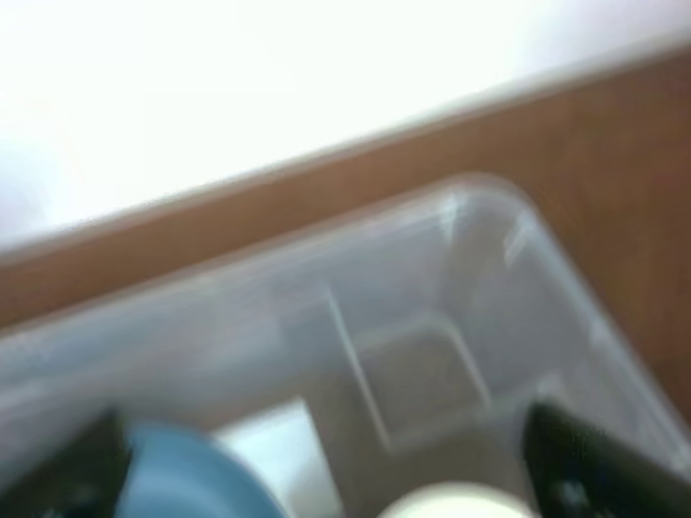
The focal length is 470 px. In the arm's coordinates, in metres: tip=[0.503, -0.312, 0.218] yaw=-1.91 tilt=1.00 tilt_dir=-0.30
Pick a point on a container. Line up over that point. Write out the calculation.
Container: pixel (413, 317)
Spot straight below the gripper: (348, 502)
Offset right in the picture ≈ 0.048 m
Offset up in the picture ≈ 0.117 m
Picture right, in the arm's axes = (cos(yaw), sin(yaw)) = (cos(-1.91), sin(-1.91)) = (-0.333, -0.943)
Picture up, in the arm's axes = (-sin(yaw), cos(yaw)) = (0.943, -0.333)
Move = offset right × picture right + offset up × picture up = 0.048 × (-0.333, -0.943) + 0.117 × (0.943, -0.333) = (0.094, -0.084) m
New position = tip + move = (0.503, -0.312) + (0.094, -0.084) = (0.597, -0.396) m
Length of the move = √(0.094² + (-0.084)²) = 0.126 m
Lined up before the move (within 0.02 m)? 0.126 ≥ 0.02, so no
